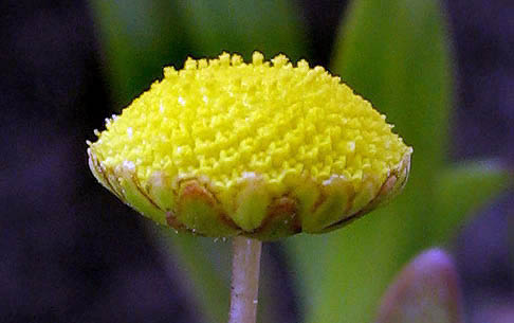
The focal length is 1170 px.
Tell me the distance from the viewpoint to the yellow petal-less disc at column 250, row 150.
Relative to the camera, the yellow petal-less disc at column 250, row 150 sits at a depth of 1.4 inches.
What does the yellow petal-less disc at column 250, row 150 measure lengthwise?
From one end to the other, the yellow petal-less disc at column 250, row 150 is roughly 0.4 inches.
